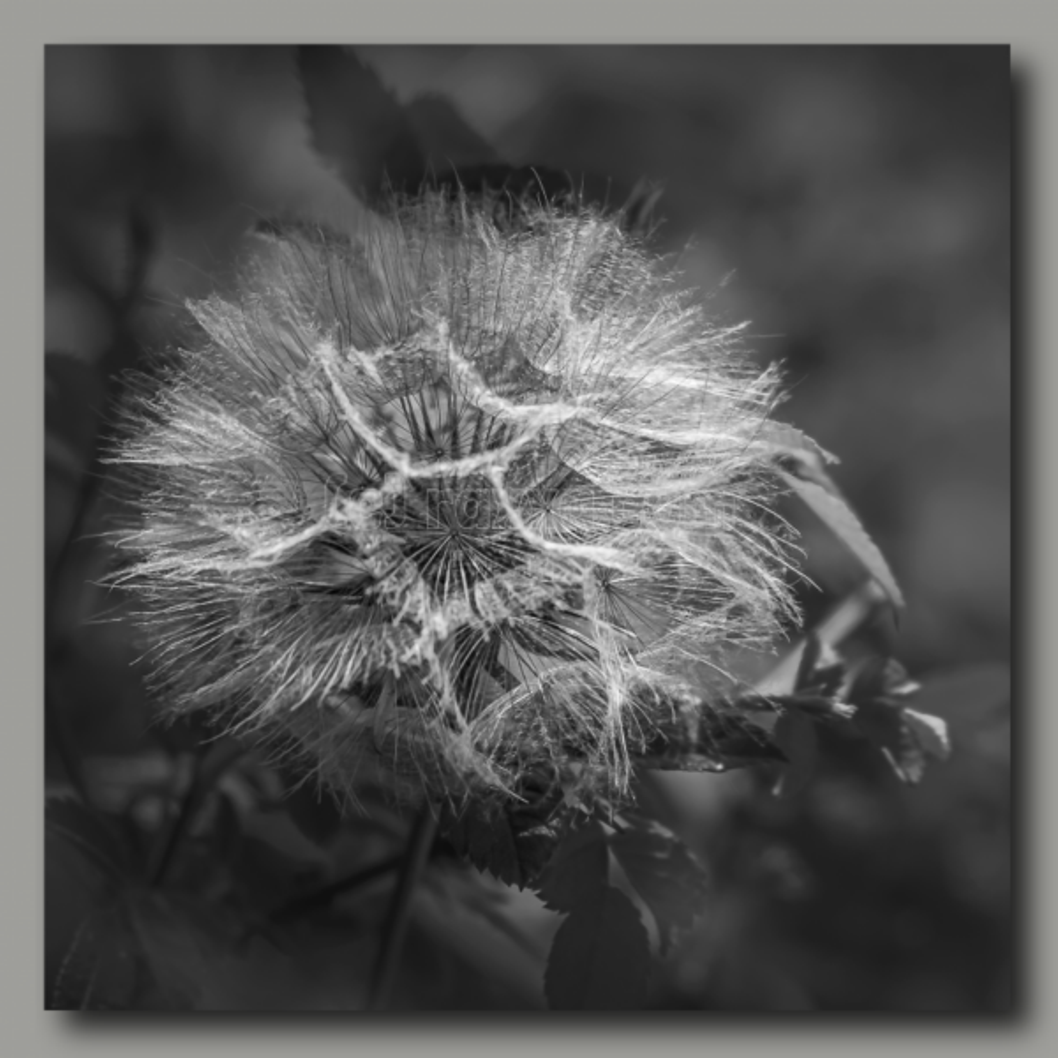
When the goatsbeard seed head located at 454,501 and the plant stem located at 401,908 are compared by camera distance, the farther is the plant stem.
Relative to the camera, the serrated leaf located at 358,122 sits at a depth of 10 inches.
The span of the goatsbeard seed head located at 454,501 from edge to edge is 3 inches.
